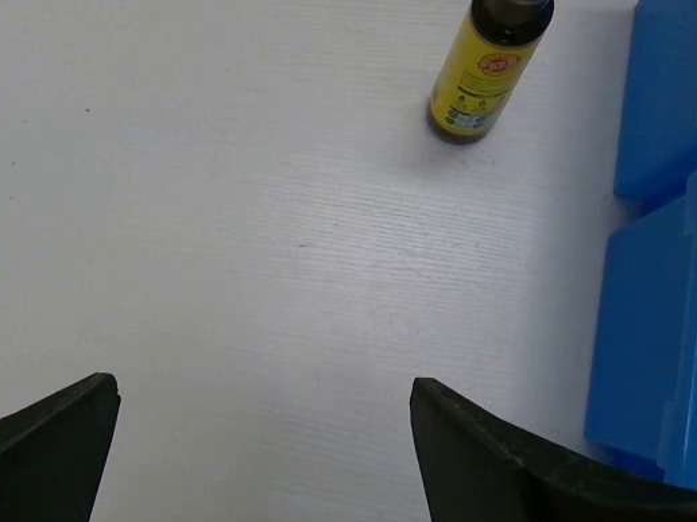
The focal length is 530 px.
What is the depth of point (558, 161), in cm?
33.3
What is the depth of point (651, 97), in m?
0.29
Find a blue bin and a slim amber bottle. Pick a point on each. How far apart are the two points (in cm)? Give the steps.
Blue bin: at (672, 111), depth ~ 26.8 cm
Slim amber bottle: at (500, 33), depth ~ 23.6 cm
Gap in the image plane ~ 10.4 cm
Depth gap = 26.8 - 23.6 = 3.2 cm
Straight-line distance = sqrt(gap in the image plane**2 + depth gap**2) = sqrt(10.4**2 + 3.2**2) = 10.9 cm
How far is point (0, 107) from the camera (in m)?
0.38
